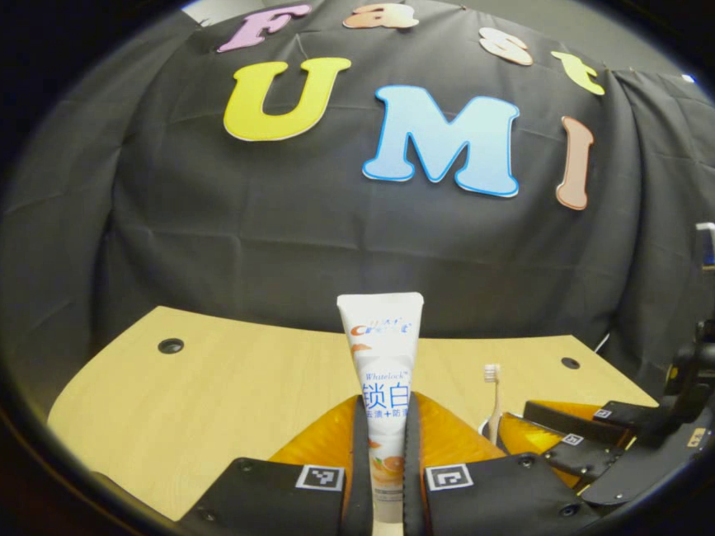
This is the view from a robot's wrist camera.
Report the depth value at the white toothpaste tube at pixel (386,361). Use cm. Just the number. 11.4
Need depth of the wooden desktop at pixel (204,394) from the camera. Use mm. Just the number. 335
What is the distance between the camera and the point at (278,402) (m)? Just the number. 0.361
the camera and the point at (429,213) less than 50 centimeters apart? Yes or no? no
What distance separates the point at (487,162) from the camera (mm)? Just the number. 605
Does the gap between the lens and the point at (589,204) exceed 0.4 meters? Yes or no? yes
